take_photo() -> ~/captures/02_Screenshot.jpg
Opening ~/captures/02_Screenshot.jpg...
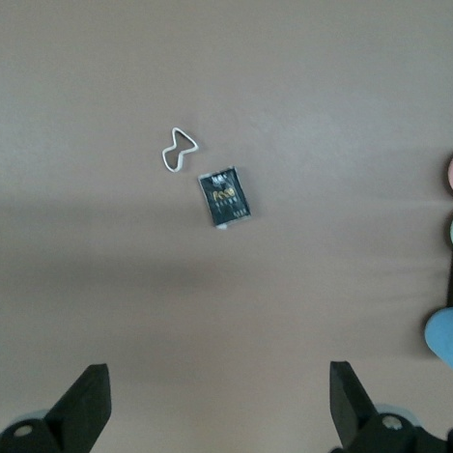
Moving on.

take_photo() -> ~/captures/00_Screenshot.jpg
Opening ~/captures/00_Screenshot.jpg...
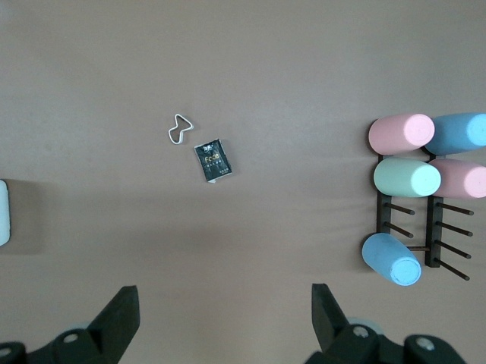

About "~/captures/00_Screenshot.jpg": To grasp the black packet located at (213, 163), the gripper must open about 52 mm.
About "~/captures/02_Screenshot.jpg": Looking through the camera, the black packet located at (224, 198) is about 514 mm away.
